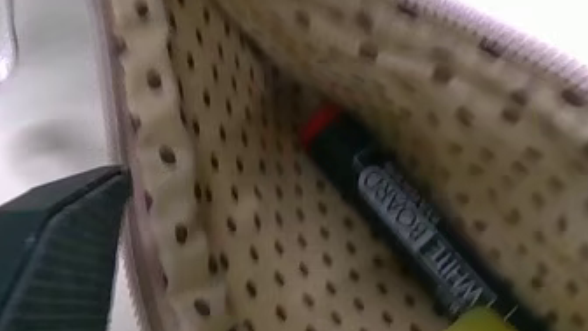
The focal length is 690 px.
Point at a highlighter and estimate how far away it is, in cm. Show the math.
Position in the image: (329, 128)
Edge pixels: (443, 315), (492, 272)
Apparent size = √((492 − 443)² + (315 − 272)²) = 65 px
True size ≈ 1.6 cm
Distance = focal length × true size ÷ apparent size = 690 × 1.6 ÷ 65 = 17.0 cm
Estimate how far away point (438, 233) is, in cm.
17.3
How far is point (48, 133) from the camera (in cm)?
18.8
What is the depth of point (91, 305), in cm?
8.3
